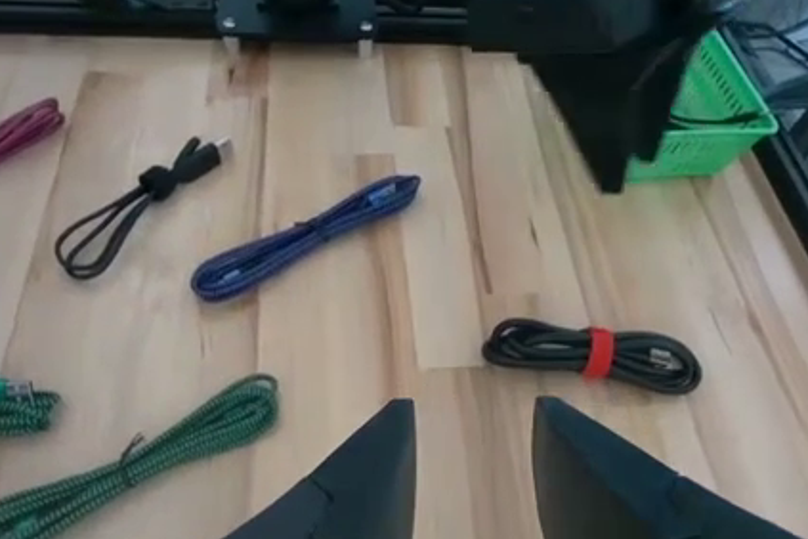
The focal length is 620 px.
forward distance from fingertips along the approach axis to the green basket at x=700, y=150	0.362 metres
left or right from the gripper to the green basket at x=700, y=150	Right
